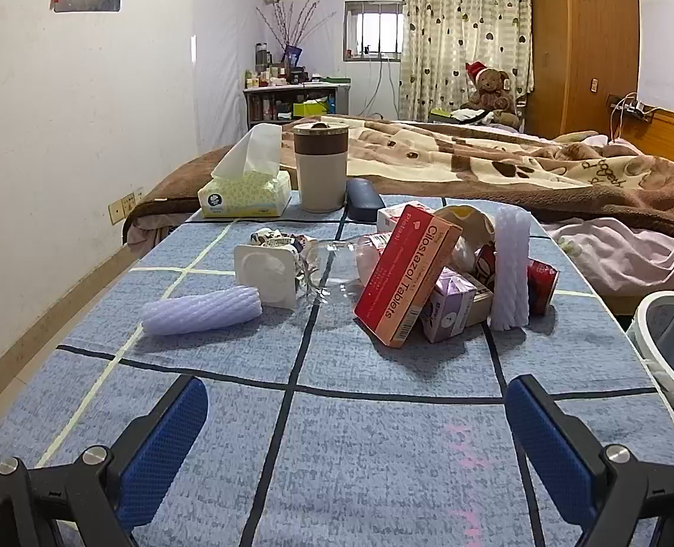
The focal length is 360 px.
in the picture how much farther away the spot at pixel column 268, row 84 is than the spot at pixel column 427, row 196
Report lengths in cm. Number only.
164
in the picture how much farther away the spot at pixel column 250, row 78 is than the spot at pixel column 169, row 71
Report lengths in cm. Number only.
83
in the picture how much farther away the spot at pixel column 185, row 290 is than the spot at pixel column 426, row 370
Report lengths in cm. Number only.
11
the depth at the spot at pixel column 174, row 73? Report lengths in cm. Number only.
157
Determine the distance from the spot at pixel column 185, row 290 to the spot at pixel column 426, row 370. Report lengths in cm. Number only.
27
Can you estimate how far the spot at pixel column 268, row 84 is from the spot at pixel column 427, row 196? Report lengths in cm. Number only.
217
